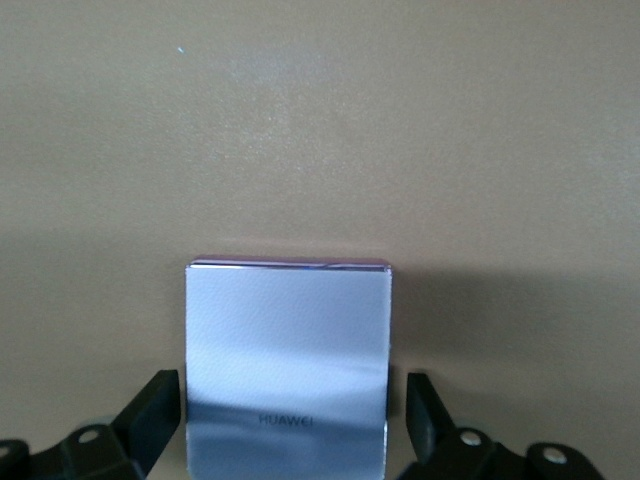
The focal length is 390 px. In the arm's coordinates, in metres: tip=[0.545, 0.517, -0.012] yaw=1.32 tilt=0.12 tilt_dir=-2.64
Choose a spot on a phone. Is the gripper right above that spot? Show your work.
Phone: at (288, 368)
Going straight down, the gripper lands at: (297, 382)
Gap right in the picture ≈ 0.000 m
Gap up in the picture ≈ 0.015 m
Picture right, in the arm's axes = (cos(yaw), sin(yaw)) = (cos(1.32), sin(1.32)) = (0.248, 0.969)
Picture up, in the arm's axes = (-sin(yaw), cos(yaw)) = (-0.969, 0.248)
Move = gap right · picture right + gap up · picture up = 0.000 · (0.248, 0.969) + 0.015 · (-0.969, 0.248) = (-0.015, 0.004) m
Target = tip + move = (0.545, 0.517) + (-0.015, 0.004) = (0.530, 0.521) m
Distance to move = √((-0.015)² + 0.004²) = 0.016 m
Lined up (within 0.02 m)? 0.016 < 0.02, so yes
